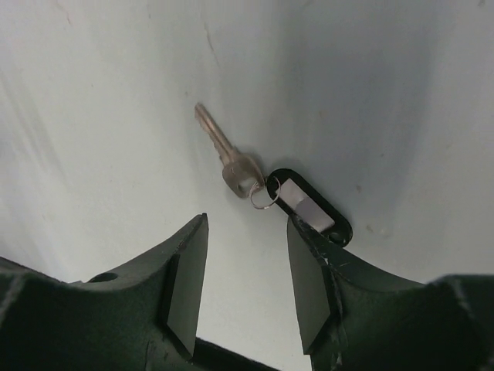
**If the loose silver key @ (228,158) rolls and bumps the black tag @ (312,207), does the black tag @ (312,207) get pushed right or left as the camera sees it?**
Right.

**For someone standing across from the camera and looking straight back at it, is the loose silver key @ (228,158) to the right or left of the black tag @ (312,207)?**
Right.

